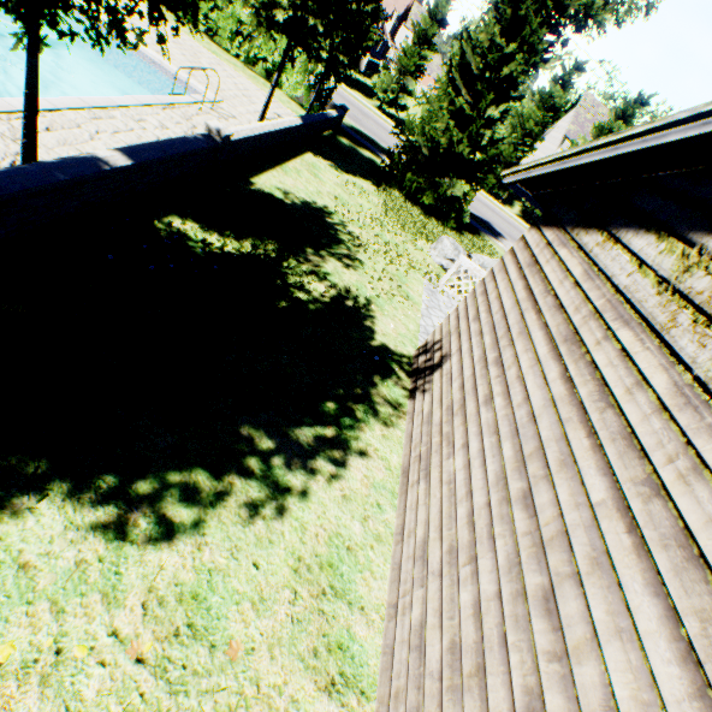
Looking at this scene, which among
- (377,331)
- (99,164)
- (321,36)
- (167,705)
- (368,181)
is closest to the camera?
(167,705)

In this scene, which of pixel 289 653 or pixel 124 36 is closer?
pixel 289 653

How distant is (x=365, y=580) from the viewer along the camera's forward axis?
4197 mm

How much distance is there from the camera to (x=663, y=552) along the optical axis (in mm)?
2158

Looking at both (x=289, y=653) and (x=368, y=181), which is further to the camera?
(x=368, y=181)

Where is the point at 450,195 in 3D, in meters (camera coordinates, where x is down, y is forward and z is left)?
(-6.73, 16.32, -3.97)

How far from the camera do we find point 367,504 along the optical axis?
4901mm

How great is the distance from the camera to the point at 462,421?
486 cm

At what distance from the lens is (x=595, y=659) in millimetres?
2151

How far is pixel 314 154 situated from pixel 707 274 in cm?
1378

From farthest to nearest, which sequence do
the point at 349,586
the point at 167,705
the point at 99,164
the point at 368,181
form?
the point at 368,181
the point at 99,164
the point at 349,586
the point at 167,705

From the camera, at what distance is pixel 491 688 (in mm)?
2586

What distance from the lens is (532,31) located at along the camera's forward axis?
1283cm

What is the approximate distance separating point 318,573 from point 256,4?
13.9 metres

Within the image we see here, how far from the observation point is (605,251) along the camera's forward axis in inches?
165

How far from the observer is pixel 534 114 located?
3048 centimetres

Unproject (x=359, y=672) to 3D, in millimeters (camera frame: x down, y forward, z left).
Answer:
(2966, 3555, -28)

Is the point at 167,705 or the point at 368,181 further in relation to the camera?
the point at 368,181

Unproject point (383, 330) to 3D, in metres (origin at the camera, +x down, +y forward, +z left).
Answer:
(-0.53, 8.16, -0.57)

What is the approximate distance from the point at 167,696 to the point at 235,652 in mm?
536

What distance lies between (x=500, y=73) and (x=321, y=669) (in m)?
16.9

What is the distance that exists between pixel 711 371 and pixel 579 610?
174 cm

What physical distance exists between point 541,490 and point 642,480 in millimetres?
803
